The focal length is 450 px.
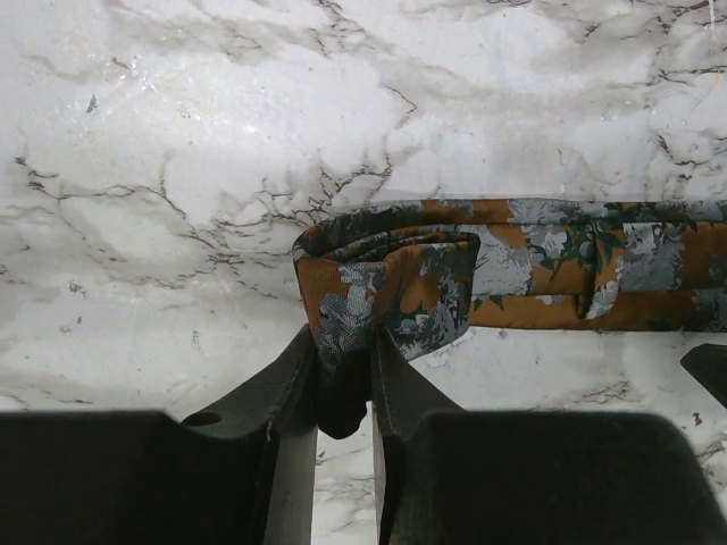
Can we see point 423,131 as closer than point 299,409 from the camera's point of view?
No

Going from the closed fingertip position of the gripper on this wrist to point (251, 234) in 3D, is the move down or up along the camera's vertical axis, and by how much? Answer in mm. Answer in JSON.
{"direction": "up", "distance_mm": 38}

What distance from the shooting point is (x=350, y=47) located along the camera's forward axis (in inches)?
7.01

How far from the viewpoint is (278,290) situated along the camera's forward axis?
20.1 centimetres

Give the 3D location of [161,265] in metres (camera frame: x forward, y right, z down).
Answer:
(0.191, -0.088, -0.006)

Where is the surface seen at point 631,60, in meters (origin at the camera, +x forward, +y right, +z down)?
(0.195, 0.117, -0.096)

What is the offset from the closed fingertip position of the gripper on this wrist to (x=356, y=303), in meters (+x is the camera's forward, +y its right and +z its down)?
(-0.031, 0.004, -0.012)

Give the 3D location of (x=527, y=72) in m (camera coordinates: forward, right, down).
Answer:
(0.190, 0.069, -0.089)

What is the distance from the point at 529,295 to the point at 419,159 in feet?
0.27

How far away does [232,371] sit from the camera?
8.20 inches

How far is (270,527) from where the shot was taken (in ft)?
0.23

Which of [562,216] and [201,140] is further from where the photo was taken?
[562,216]

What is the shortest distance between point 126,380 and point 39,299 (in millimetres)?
50

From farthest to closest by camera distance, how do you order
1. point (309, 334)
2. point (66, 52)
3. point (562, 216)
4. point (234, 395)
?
point (562, 216) > point (66, 52) > point (309, 334) > point (234, 395)

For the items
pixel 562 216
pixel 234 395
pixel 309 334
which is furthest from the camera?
pixel 562 216

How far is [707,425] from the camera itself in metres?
0.26

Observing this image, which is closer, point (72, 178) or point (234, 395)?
point (234, 395)

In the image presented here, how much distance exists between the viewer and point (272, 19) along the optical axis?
6.76 inches

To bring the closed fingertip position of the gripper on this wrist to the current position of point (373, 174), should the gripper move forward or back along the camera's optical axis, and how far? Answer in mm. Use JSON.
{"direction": "forward", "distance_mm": 44}

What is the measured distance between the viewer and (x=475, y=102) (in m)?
0.19

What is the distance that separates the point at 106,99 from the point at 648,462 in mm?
203

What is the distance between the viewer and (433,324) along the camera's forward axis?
0.16 metres

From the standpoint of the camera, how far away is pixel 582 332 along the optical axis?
0.23m

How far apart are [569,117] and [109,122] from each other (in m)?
0.19

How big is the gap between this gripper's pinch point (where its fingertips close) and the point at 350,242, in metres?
0.03

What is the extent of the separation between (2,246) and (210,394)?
0.11 metres

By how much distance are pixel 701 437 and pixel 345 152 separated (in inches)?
10.39
